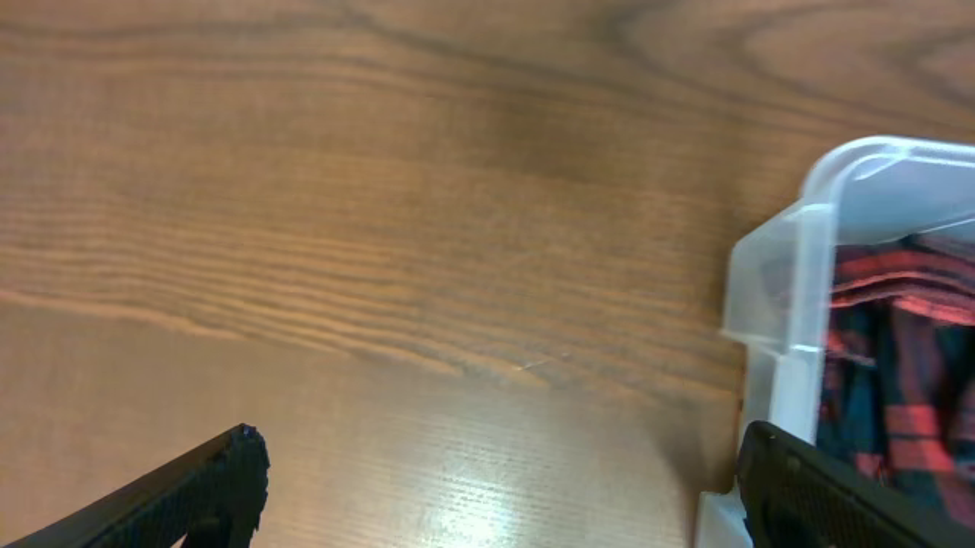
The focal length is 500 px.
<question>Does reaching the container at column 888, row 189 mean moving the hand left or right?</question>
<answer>right</answer>
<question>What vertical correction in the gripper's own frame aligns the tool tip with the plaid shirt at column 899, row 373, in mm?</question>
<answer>down: 72 mm</answer>
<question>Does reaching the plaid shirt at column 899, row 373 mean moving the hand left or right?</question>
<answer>right</answer>
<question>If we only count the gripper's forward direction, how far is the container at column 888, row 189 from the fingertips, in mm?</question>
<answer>144 mm</answer>
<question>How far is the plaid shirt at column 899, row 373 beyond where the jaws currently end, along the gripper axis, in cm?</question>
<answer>11.8 cm</answer>
